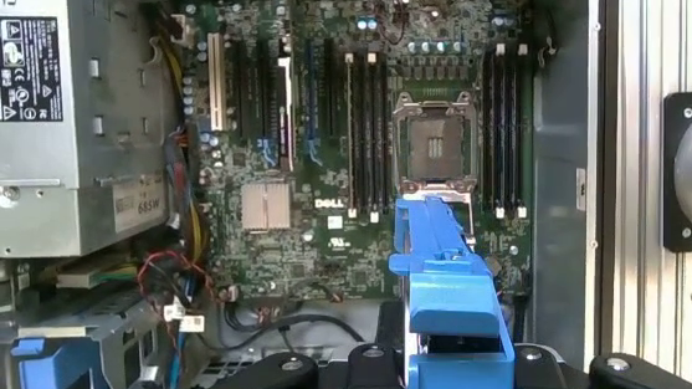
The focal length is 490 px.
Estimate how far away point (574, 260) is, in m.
0.36
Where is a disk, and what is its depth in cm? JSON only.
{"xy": [441, 280], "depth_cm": 12.3}
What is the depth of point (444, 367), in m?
0.10
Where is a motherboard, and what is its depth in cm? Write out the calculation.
Location: (362, 117)
Endpoints: (198, 143), (530, 131)
Size in pixels = sqrt((530 - 198)^2 + (143 - 131)^2) = 332 px
True size ≈ 31.1 cm
Distance from the camera = focal length * true size / size in pixels = 490 * 31.1 / 332 = 45.9 cm
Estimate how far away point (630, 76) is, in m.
0.49
